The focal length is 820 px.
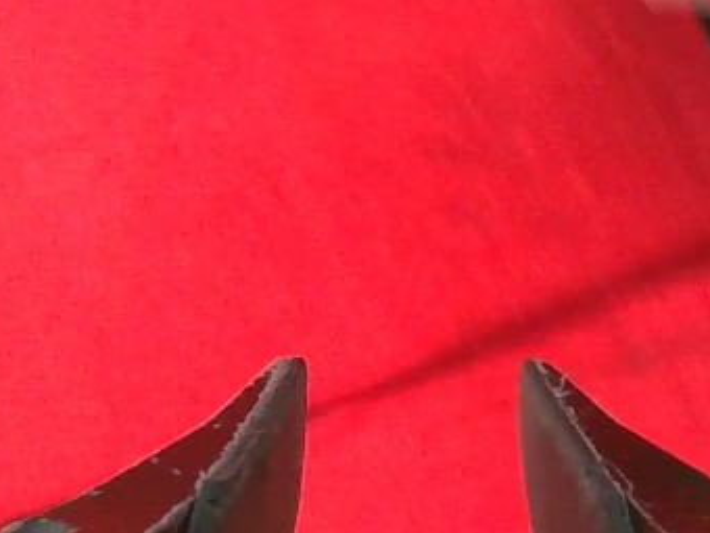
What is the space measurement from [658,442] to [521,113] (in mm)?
109

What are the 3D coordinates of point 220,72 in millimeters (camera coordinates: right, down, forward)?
(-43, -63, 270)

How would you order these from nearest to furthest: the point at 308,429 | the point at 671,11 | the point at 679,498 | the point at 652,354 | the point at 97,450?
the point at 679,498 → the point at 671,11 → the point at 652,354 → the point at 308,429 → the point at 97,450

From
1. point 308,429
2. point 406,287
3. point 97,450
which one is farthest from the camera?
point 97,450

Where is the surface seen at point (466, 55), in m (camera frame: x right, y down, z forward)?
(0.033, -0.063, 0.242)

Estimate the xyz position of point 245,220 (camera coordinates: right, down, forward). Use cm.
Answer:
(-3.6, -1.5, 27.8)

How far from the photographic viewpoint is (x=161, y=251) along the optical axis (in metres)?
0.291

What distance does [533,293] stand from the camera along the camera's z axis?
0.251 metres

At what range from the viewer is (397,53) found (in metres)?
0.249

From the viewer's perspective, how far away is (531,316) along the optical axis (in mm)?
253

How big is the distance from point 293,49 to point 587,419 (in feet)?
0.597

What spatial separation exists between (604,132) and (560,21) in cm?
3.4

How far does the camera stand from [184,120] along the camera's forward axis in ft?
0.910

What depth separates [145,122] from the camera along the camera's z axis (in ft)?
0.927

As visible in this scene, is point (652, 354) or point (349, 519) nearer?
point (652, 354)

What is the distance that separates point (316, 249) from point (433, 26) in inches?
3.17

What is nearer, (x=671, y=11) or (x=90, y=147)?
(x=671, y=11)

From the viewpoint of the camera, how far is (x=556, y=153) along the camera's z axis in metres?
0.240

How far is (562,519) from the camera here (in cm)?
10.4

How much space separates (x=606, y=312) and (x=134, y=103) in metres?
0.170

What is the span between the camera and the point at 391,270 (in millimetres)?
265

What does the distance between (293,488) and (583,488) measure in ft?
0.191

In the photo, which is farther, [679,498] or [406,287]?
[406,287]
